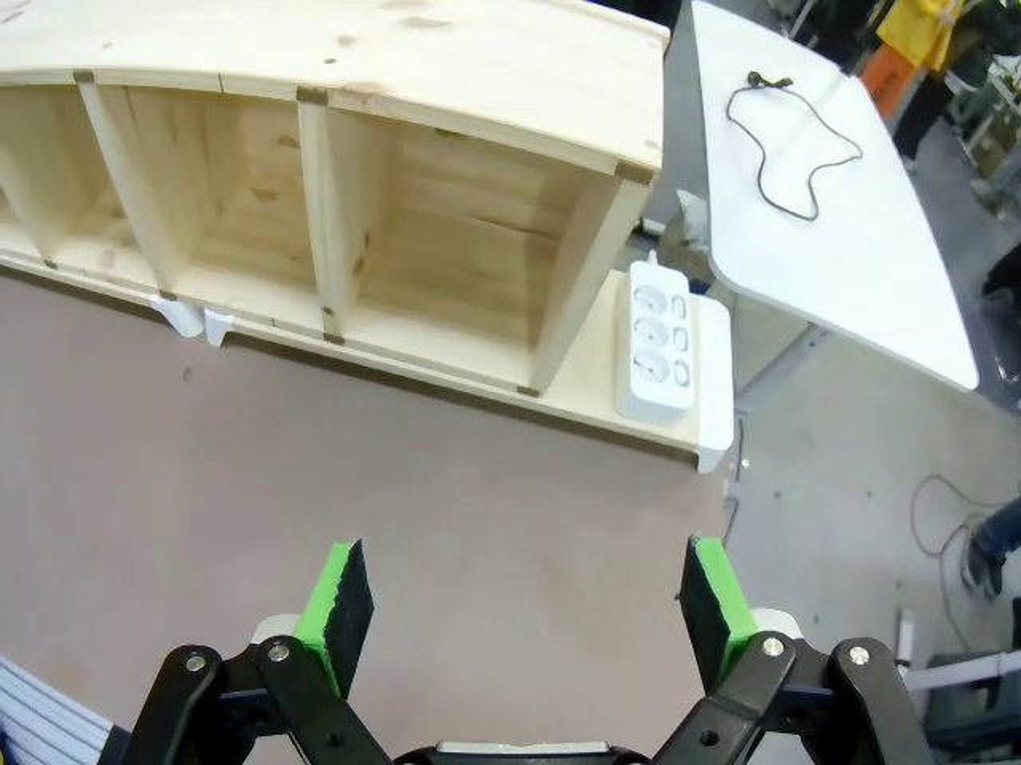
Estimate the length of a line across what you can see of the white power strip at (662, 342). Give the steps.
Physical span ~ 7.8 cm
Opposite edges: (618, 342), (693, 342)
Span in pixels = 693 - 618 = 75 px
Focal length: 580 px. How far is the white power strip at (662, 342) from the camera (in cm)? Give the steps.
Distance = focal length * physical span / span in pixels = 580 * 7.8 / 75 = 60.3 cm
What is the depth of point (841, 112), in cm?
120.2
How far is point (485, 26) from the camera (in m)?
0.34
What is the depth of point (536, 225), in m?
0.60
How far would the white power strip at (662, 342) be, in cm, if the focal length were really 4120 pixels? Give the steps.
Distance = focal length * physical span / span in pixels = 4120 * 7.8 / 75 = 428.5 cm
